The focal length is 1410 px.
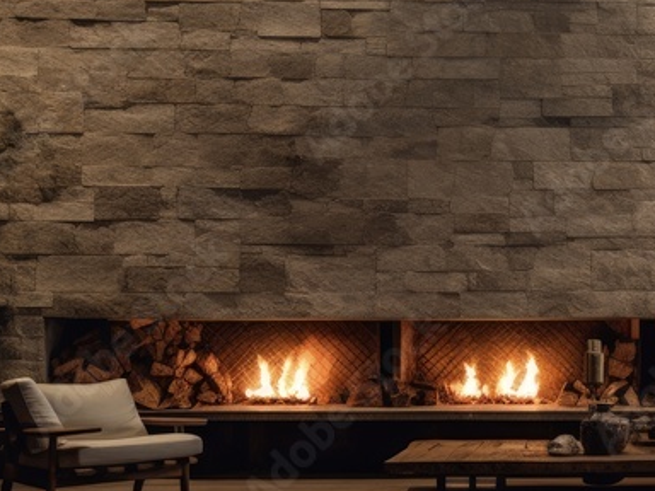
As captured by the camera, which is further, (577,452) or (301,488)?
(301,488)

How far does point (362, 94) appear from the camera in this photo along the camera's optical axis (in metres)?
8.19

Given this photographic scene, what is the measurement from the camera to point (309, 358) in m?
8.60

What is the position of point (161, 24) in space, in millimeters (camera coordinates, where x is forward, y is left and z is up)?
(8333, 955, 1281)

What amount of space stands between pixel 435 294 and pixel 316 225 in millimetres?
793

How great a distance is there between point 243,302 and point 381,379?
0.93 meters

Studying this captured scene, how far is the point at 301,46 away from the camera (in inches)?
324

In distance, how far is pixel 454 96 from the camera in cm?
813

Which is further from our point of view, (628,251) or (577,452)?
(628,251)

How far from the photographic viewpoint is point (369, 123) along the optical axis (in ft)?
26.9

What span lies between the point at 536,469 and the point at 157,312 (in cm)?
288

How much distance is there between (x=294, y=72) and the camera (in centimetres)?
823

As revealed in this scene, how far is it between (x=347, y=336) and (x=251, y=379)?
2.07ft

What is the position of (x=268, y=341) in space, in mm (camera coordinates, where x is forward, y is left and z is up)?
(8666, 349, -582)

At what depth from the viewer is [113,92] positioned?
27.4 ft

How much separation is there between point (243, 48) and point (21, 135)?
4.48 ft

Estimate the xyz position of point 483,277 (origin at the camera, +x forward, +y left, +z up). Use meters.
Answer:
(8.10, -0.90, -0.18)

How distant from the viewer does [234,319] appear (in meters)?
8.34

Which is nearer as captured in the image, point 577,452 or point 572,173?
point 577,452

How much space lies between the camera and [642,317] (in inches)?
316

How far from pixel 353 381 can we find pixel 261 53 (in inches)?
79.1
